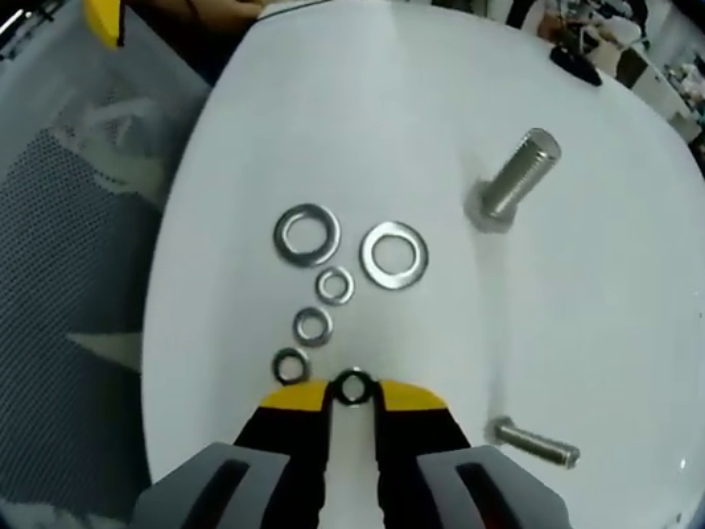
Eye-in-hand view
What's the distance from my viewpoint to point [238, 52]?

~21.2 cm

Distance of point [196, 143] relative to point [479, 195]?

~19.7 cm

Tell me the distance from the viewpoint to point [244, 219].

~14.9 cm

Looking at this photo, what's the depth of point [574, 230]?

~15.5 cm

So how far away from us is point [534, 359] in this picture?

~12.7 cm

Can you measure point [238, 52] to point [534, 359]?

~36.4 cm

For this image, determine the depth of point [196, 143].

~16.9 cm

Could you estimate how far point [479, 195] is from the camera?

~14.8 cm

